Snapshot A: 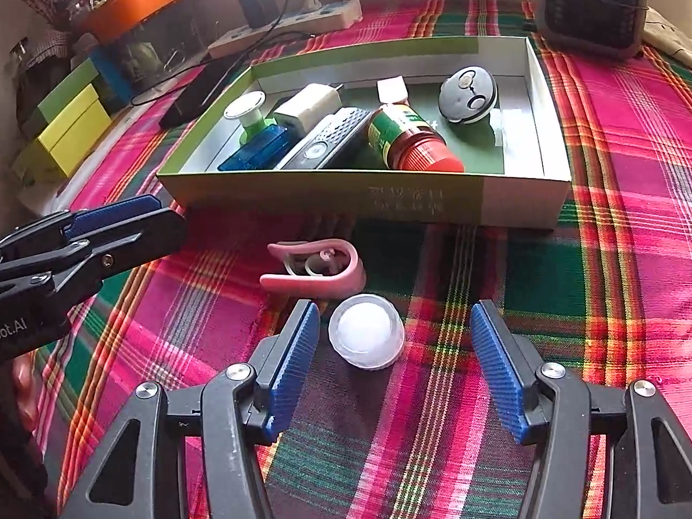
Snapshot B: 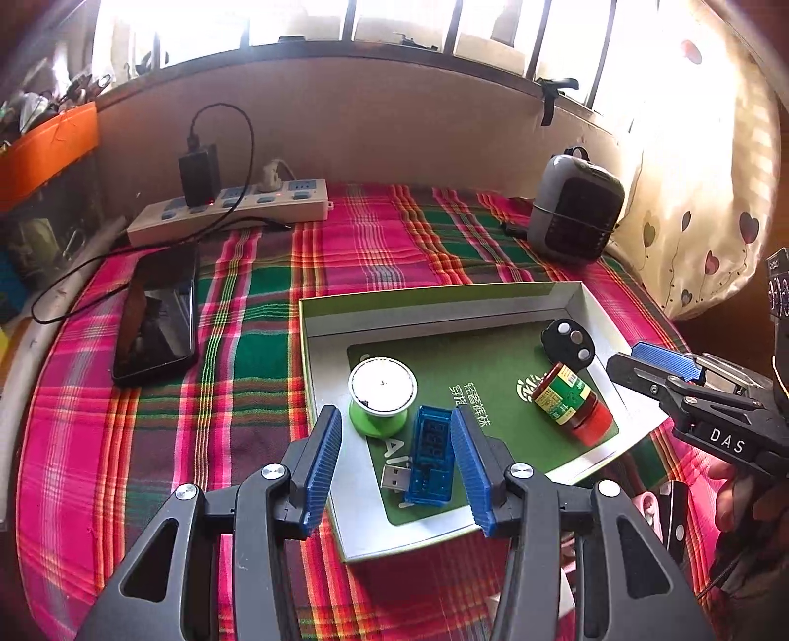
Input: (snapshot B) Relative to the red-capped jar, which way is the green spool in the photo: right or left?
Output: left
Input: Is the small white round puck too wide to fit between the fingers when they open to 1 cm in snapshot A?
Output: Yes.
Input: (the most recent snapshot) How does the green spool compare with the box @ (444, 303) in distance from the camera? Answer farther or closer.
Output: closer
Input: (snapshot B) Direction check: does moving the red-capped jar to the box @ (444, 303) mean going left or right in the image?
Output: left
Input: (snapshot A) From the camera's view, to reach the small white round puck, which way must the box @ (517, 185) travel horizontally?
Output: left
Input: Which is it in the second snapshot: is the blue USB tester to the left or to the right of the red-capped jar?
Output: left
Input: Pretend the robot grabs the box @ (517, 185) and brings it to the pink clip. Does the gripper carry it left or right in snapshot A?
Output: left
